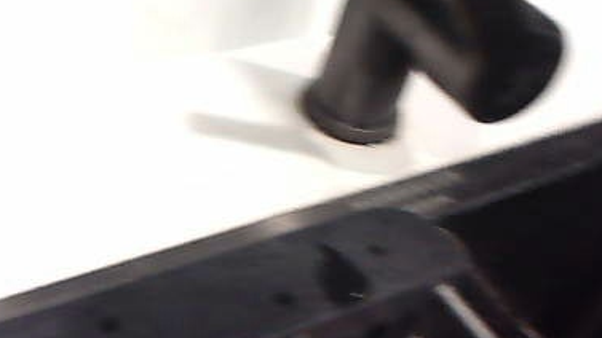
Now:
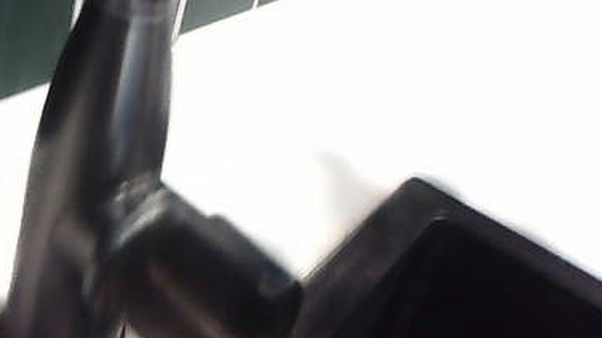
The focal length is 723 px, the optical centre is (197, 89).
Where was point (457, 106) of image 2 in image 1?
out of view
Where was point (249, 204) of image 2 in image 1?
hidden
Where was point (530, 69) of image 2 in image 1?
out of view
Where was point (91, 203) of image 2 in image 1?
out of view
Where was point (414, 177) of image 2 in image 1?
out of view
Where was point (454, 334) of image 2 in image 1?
out of view
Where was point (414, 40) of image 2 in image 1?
out of view
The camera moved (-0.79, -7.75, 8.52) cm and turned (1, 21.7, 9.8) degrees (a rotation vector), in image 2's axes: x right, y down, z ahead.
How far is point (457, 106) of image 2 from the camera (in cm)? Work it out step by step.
Same point in image 1: out of view, so can't triangulate
Estimated depth ≈ 51.8 cm
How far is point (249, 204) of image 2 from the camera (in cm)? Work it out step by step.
Same point in image 1: hidden, so can't triangulate
Estimated depth ≈ 36.9 cm
